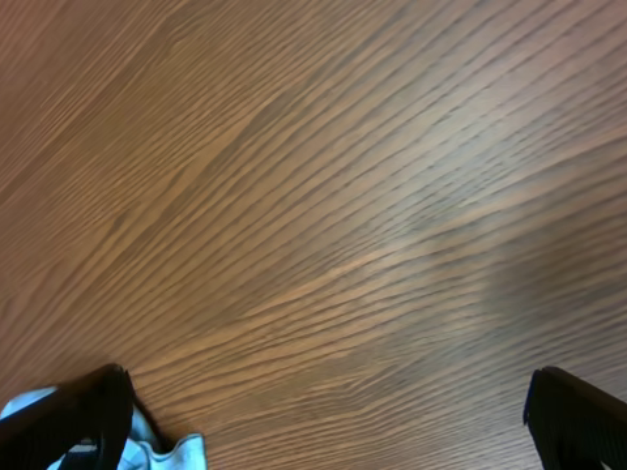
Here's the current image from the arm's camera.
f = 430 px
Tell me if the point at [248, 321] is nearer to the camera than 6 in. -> No
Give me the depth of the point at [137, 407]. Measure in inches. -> Approx. 14.7 in
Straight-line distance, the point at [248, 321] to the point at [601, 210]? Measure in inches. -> Approx. 9.2 in
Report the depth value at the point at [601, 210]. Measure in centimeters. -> Approx. 21.4 cm
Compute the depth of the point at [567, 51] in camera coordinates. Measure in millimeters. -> Approx. 213 mm
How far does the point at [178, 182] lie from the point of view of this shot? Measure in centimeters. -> Approx. 32.8 cm
